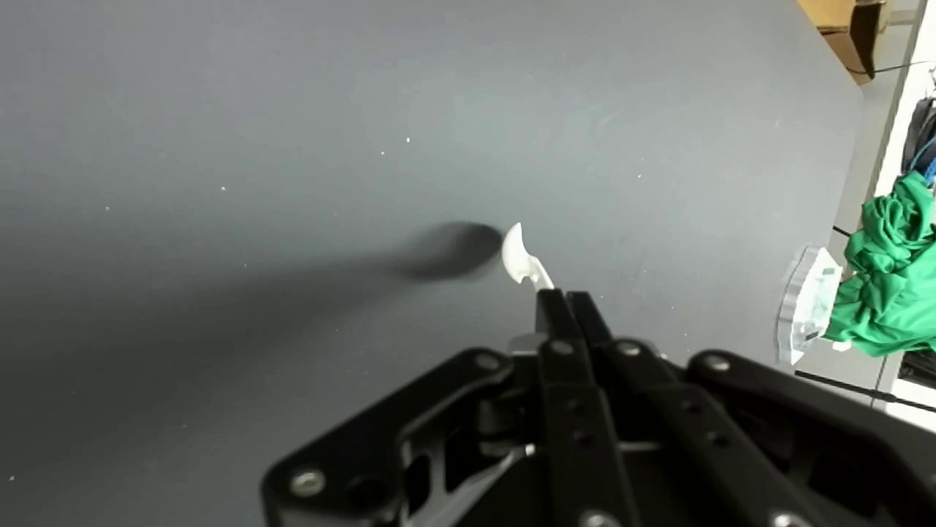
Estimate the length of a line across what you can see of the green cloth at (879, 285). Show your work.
Real size ≈ 46.3 cm
Edge pixels: (879, 196), (879, 356)
Size in pixels = 356 − 196 = 160 px
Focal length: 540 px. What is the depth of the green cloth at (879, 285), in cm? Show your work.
Depth = focal length × real size / size in pixels = 540 × 46.3 / 160 = 156.3 cm
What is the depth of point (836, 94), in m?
0.773
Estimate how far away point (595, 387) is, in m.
0.104
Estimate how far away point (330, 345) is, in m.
0.243
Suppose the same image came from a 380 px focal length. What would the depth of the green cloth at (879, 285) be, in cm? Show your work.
Depth = focal length × real size / size in pixels = 380 × 46.3 / 160 = 110.0 cm
